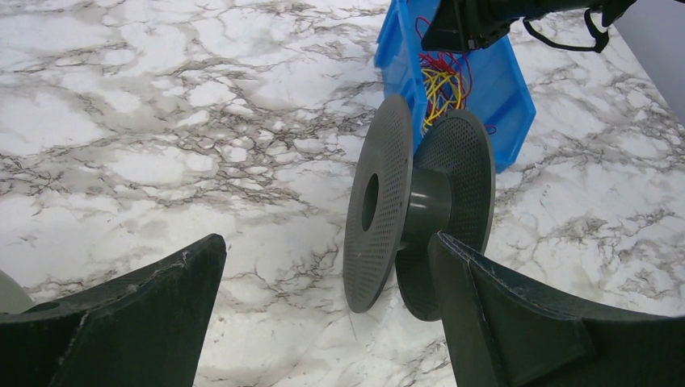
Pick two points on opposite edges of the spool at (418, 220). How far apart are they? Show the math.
Physical size: about 18.7 cm
Edge pixels: (403, 299), (438, 119)
Apparent size = sqrt((438 - 403)^2 + (299 - 119)^2) = 183 px
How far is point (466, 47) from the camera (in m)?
0.374
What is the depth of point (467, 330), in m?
0.107
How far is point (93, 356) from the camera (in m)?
0.069
